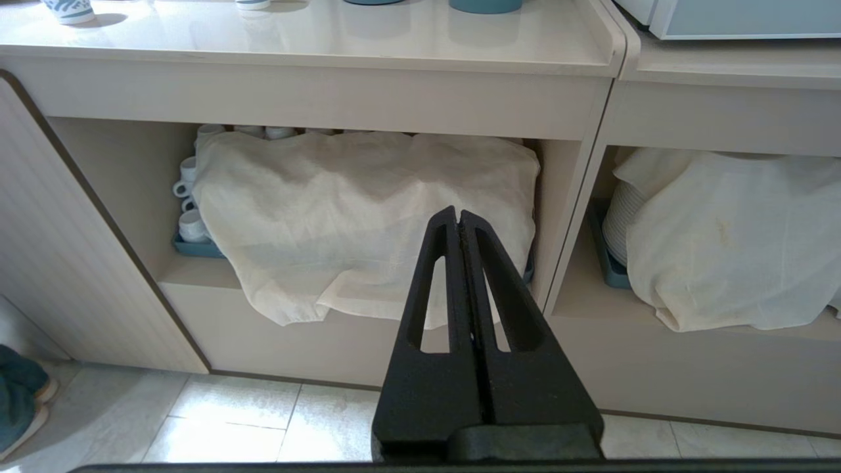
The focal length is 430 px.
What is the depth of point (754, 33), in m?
0.53
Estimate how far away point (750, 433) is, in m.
1.06
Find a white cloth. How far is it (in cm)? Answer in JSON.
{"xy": [319, 202], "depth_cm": 85.3}
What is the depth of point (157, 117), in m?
0.63
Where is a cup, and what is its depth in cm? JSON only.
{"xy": [194, 234], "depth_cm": 94.3}
